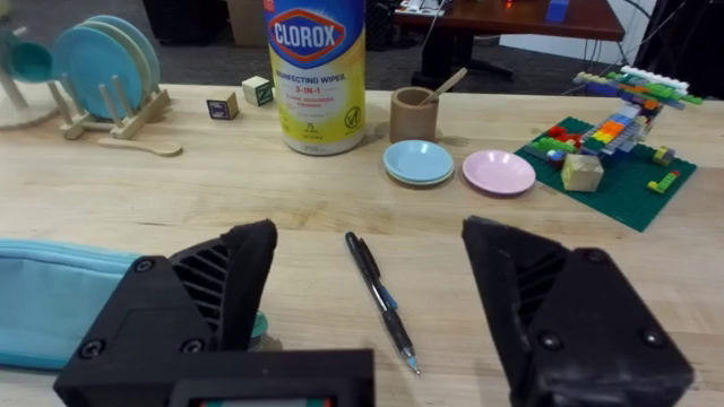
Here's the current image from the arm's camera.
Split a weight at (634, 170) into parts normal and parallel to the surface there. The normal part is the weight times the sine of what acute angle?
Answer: 89 degrees
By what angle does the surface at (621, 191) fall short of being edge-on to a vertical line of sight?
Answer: 90 degrees
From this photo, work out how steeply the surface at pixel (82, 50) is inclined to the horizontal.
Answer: 80 degrees
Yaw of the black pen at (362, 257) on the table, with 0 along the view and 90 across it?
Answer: 20 degrees
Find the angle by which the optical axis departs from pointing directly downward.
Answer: 49 degrees
